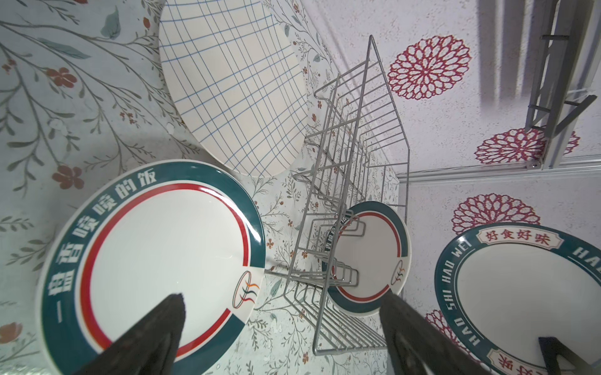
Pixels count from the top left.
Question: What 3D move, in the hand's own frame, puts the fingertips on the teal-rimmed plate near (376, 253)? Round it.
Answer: In the end effector's own frame, reaching the teal-rimmed plate near (376, 253) takes a move of 16 centimetres right, 16 centimetres down and 20 centimetres forward.

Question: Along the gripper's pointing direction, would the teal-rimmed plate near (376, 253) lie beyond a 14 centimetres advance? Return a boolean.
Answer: true

